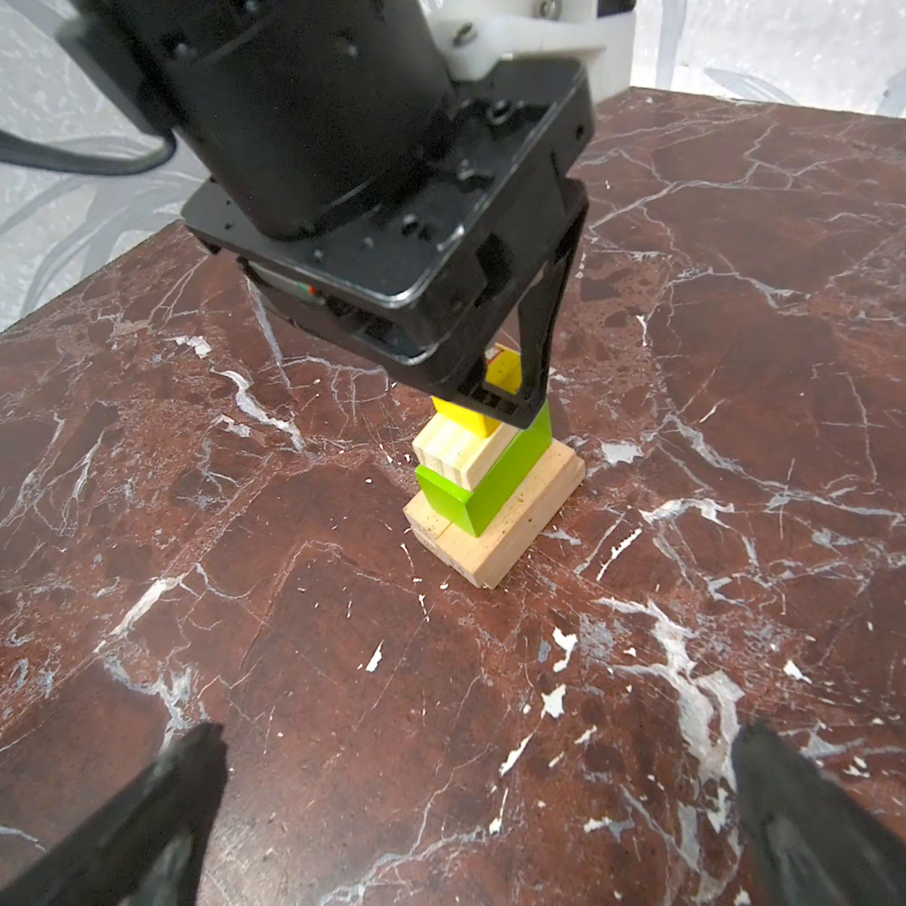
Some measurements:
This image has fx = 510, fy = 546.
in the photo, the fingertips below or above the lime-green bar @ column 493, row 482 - Below
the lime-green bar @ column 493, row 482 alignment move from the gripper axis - Right 11 mm / down 21 mm
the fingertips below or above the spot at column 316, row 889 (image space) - Above
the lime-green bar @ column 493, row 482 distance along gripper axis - 130 mm
